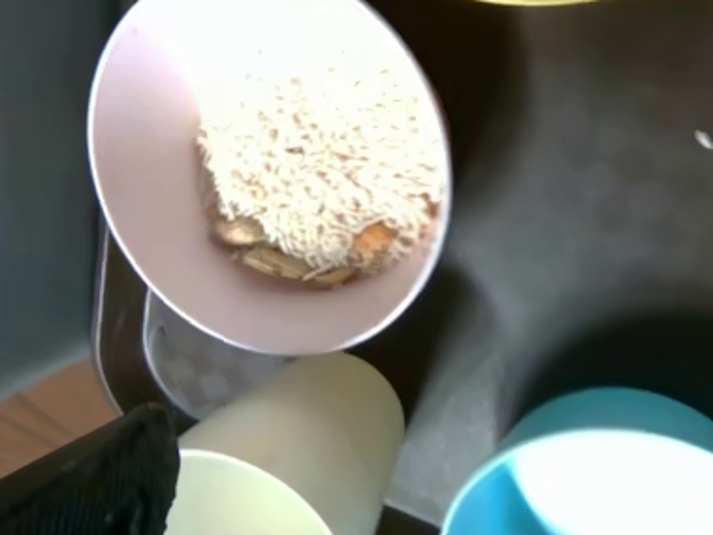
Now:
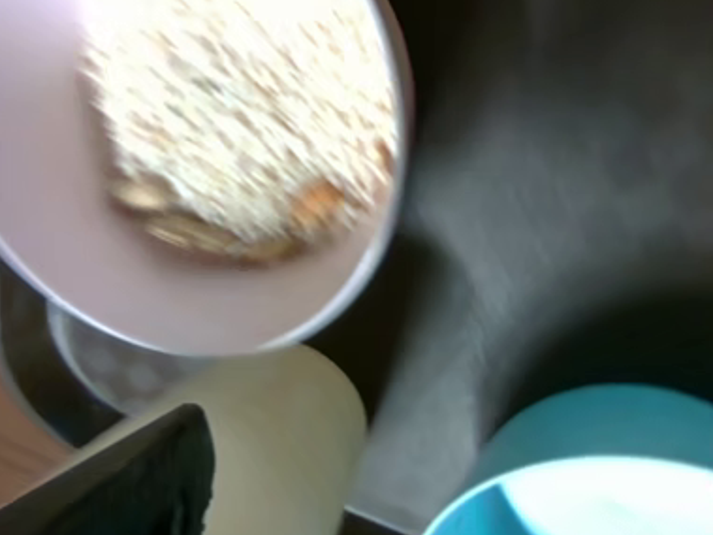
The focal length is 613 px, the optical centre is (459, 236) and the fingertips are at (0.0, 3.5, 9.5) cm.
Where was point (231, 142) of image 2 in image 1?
[313, 194]
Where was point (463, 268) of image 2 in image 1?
[486, 294]
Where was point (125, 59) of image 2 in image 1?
[233, 131]
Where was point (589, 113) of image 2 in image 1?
[584, 175]
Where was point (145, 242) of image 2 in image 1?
[239, 268]
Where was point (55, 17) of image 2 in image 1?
[183, 102]
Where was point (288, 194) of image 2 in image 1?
[353, 234]
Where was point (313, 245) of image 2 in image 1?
[368, 273]
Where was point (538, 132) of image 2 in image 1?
[545, 189]
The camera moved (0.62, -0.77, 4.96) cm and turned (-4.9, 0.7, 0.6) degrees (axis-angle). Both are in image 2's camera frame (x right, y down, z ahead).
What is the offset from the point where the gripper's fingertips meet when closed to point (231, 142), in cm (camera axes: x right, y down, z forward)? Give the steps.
Same point in image 1: (313, 194)
Lens distortion: small
Corrected for the turn = (313, 194) rotated by (4.9, -0.7, -0.6) degrees = (303, 142)
Parallax in x = 303 - 231 = 72 px
Pixels from centre = 303 - 459 = -156 px
Depth = (focal length * move right - pixels from centre * move ahead) / parallax = (613 * 0.62 - (-156) * 4.96) / 72 = (380.06 - (-773.76)) / 72 = 1153.82 / 72 = 16.0 cm
Right of the camera = (x - centre x) * depth / focal length = (231 - 459) * 16.0 / 613 = -6.0 cm
Down from the camera = (y - centre y) * depth / focal length = (142 - 236) * 16.0 / 613 = -2.5 cm
Offset = (right, down, depth) - fingertips = (-6.0, -2.5, 16.0) - (0.0, 3.5, 9.5) = (-6.0, -6.0, 6.5) cm
If I closed now, would that point be between the fingertips? no
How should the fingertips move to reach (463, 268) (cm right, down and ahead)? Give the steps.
Same point in image 1: (486, 294)
Lens distortion: small
Corrected for the turn = (486, 294) rotated by (4.9, -0.7, -0.6) degrees = (479, 241)
Parallax in y = 241 - 268 = -27 px
Pixels from centre = 241 - 236 = 5 px
Depth = (focal length * move down - pixels from centre * move ahead) / parallax = (613 * (-0.77) - 5 * 4.96) / (-27) = (-472.01 - 24.8) / (-27) = -496.81 / (-27) = 18.4 cm
Right of the camera = (x - centre x) * depth / focal length = (463 - 459) * 18.4 / 613 = 0.1 cm
Down from the camera = (y - centre y) * depth / focal length = (268 - 236) * 18.4 / 613 = 1.0 cm
Offset = (right, down, depth) - fingertips = (0.1, 1.0, 18.4) - (0.0, 3.5, 9.5) = (0.1, -2.5, 8.9) cm
If I closed now, would that point be between the fingertips? no
